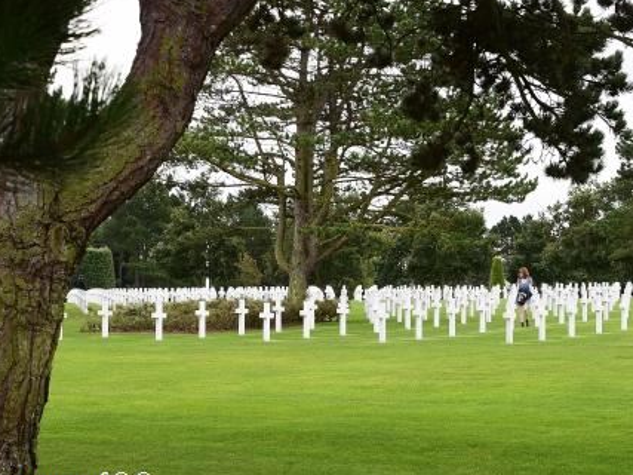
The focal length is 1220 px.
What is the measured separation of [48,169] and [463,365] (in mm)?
14213

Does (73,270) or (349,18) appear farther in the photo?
(349,18)

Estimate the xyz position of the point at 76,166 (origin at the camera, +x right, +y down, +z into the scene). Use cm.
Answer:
(-72, -21, 363)

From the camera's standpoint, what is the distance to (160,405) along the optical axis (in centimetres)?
1232

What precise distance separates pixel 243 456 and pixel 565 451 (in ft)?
7.98

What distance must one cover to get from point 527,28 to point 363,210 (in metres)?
23.2

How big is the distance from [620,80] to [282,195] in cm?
2195

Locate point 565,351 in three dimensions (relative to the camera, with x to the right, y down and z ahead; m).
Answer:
(4.12, 1.88, 20.47)

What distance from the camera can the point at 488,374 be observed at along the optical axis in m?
15.9

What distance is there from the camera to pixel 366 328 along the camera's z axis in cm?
2960

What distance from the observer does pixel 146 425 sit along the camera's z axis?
10737mm

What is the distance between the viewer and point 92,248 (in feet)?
203

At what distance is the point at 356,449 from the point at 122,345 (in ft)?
46.3

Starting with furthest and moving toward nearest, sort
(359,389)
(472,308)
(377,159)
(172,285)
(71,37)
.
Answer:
(172,285)
(472,308)
(377,159)
(359,389)
(71,37)

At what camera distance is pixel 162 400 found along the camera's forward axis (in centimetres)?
1290

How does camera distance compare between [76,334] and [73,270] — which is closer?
[73,270]

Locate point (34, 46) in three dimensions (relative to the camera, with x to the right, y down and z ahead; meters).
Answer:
(-0.79, -0.53, 3.39)

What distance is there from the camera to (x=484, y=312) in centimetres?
2736

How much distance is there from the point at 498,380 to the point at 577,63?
482 centimetres

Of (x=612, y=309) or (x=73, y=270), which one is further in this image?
(x=612, y=309)

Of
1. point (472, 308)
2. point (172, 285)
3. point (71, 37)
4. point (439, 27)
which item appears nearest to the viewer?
point (71, 37)

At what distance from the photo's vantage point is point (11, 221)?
5.95 metres

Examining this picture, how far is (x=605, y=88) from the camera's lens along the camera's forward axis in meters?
12.5
